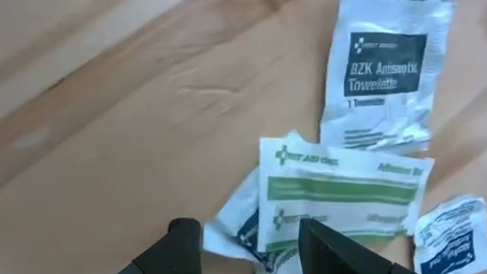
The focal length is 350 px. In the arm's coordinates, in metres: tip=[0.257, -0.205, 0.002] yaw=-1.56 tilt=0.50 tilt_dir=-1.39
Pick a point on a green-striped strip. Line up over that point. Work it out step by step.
Green-striped strip: pixel (287, 188)
Where the gripper would land: (253, 235)
Offset right in the picture: about 0.011 m
Offset up in the picture: about 0.014 m
Picture right, in the arm's axes = (cos(yaw), sin(yaw)) = (cos(-1.56), sin(-1.56)) = (0.011, -1.000)
Picture up, in the arm's axes = (-sin(yaw), cos(yaw)) = (1.000, 0.011)
Move = offset right * picture right + offset up * picture up = 0.011 * (0.011, -1.000) + 0.014 * (1.000, 0.011) = (0.014, -0.011) m
New position = tip + move = (0.257, -0.205) + (0.014, -0.011) = (0.271, -0.216) m
Distance to move = sqrt(0.014^2 + (-0.011)^2) = 0.018 m
Lined up to begin with (within 0.02 m)? 0.018 < 0.02, so yes
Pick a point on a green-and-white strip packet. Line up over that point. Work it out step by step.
Green-and-white strip packet: pixel (352, 188)
Where the gripper would land: (253, 235)
Offset right in the picture: about 0.038 m
Offset up in the picture: about 0.011 m
Picture right, in the arm's axes = (cos(yaw), sin(yaw)) = (cos(-1.56), sin(-1.56)) = (0.011, -1.000)
Picture up, in the arm's axes = (-sin(yaw), cos(yaw)) = (1.000, 0.011)
Move = offset right * picture right + offset up * picture up = 0.038 * (0.011, -1.000) + 0.011 * (1.000, 0.011) = (0.011, -0.038) m
New position = tip + move = (0.257, -0.205) + (0.011, -0.038) = (0.268, -0.243) m
Distance to move = sqrt(0.011^2 + (-0.038)^2) = 0.040 m
Lined up to begin with (within 0.02 m)? 0.040 >= 0.02, so no
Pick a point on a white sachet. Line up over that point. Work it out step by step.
White sachet: pixel (452, 257)
Where the gripper would land: (253, 235)
Offset right in the picture: about 0.111 m
Offset up in the picture: about -0.035 m
Picture right, in the arm's axes = (cos(yaw), sin(yaw)) = (cos(-1.56), sin(-1.56)) = (0.011, -1.000)
Picture up, in the arm's axes = (-sin(yaw), cos(yaw)) = (1.000, 0.011)
Move = offset right * picture right + offset up * picture up = 0.111 * (0.011, -1.000) + (-0.035) * (1.000, 0.011) = (-0.034, -0.111) m
New position = tip + move = (0.257, -0.205) + (-0.034, -0.111) = (0.223, -0.316) m
Distance to move = sqrt((-0.034)^2 + (-0.111)^2) = 0.116 m
Lined up to begin with (within 0.02 m)? 0.116 >= 0.02, so no
